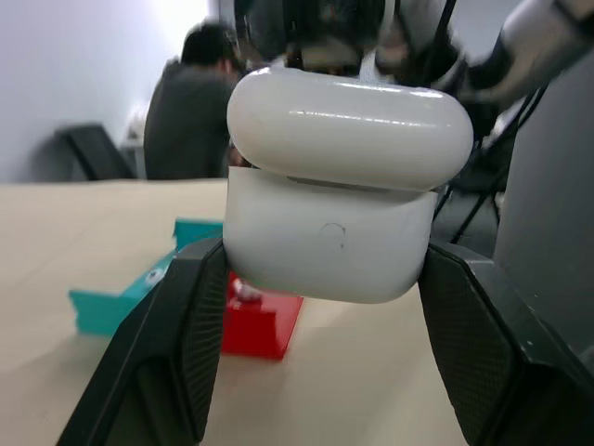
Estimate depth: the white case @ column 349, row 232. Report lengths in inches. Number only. 3
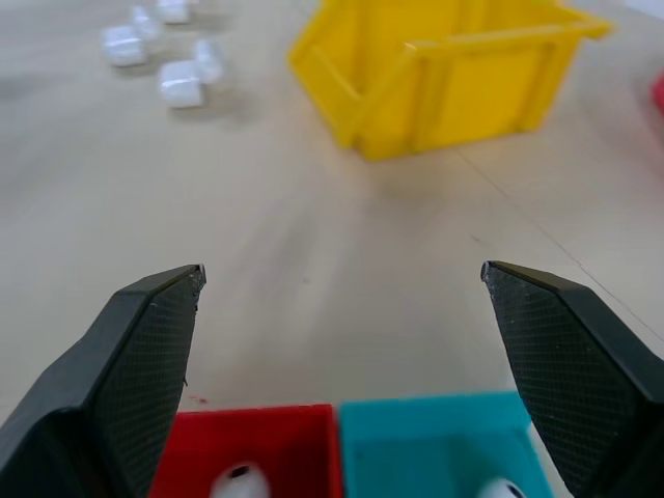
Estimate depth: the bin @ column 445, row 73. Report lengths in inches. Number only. 9
